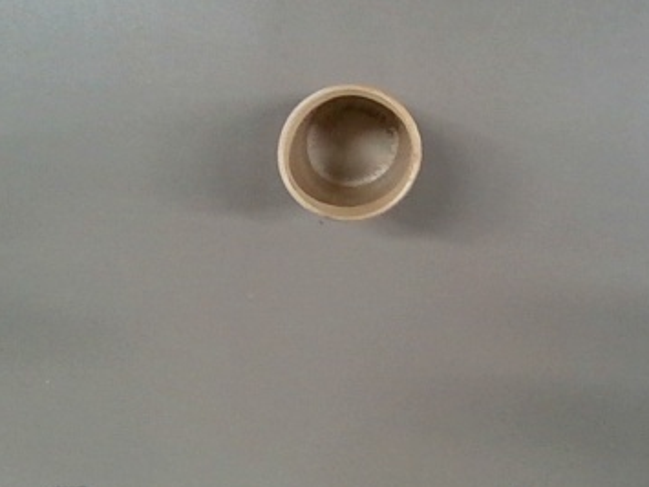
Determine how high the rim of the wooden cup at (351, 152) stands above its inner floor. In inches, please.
4.5
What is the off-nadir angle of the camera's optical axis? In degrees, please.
12
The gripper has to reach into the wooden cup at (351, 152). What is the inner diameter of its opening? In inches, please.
2.9
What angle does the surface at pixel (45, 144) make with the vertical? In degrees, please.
90
